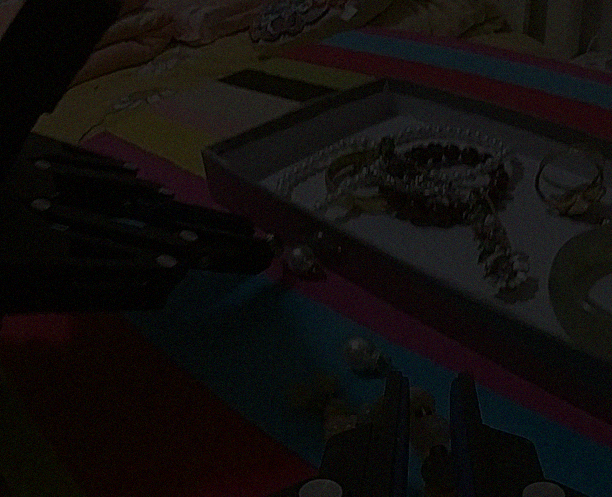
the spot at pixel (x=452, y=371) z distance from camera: 20 centimeters.
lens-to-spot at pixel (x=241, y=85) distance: 52 centimeters.
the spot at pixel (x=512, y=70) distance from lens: 49 centimeters.
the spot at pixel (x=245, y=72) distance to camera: 55 centimeters.
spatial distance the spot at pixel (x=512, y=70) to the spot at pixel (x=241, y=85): 27 centimeters.
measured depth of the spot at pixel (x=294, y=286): 26 centimeters.
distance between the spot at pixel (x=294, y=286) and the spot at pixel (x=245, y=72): 37 centimeters.
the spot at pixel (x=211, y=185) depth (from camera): 33 centimeters.
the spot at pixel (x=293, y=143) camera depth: 36 centimeters.
